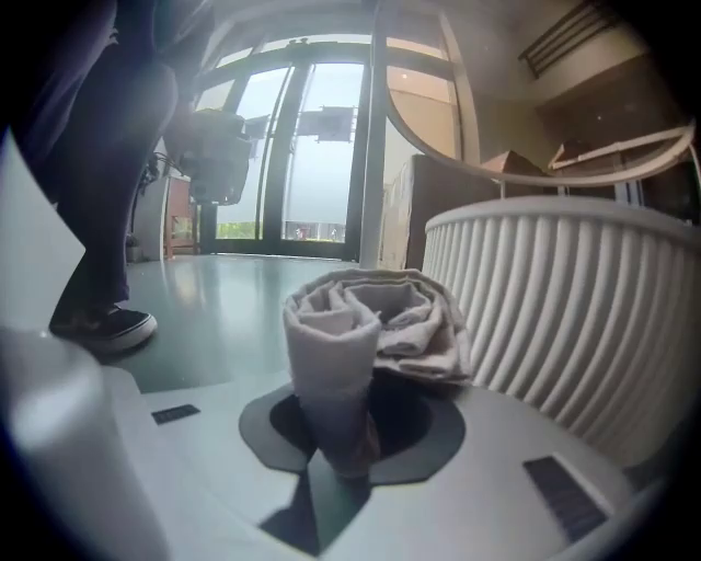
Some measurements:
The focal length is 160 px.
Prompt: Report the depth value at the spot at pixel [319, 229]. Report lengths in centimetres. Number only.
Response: 149.6

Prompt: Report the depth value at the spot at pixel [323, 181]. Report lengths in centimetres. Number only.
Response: 140.1

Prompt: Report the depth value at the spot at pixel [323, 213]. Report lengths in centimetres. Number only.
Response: 146.4

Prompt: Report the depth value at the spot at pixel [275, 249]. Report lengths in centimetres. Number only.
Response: 152.7

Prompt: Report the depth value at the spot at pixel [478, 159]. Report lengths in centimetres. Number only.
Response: 104.5

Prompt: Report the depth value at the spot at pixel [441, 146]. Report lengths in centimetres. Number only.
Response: 131.8

